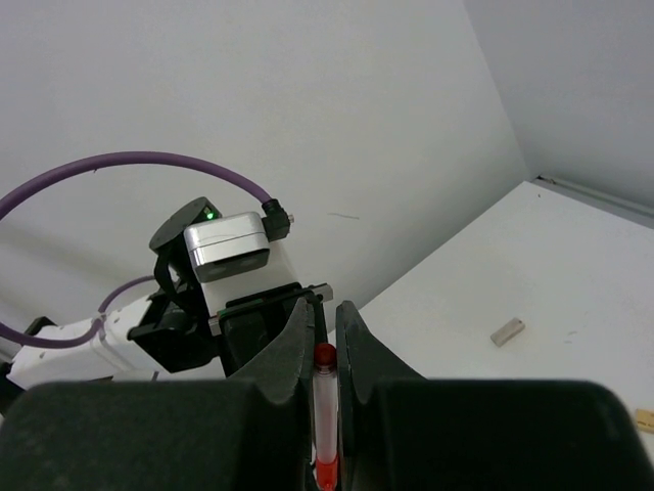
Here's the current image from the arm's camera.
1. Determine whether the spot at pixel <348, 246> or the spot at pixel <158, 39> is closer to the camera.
the spot at pixel <158, 39>
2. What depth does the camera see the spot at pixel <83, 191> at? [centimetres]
69.9 cm
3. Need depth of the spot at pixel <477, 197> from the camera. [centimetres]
99.3 cm
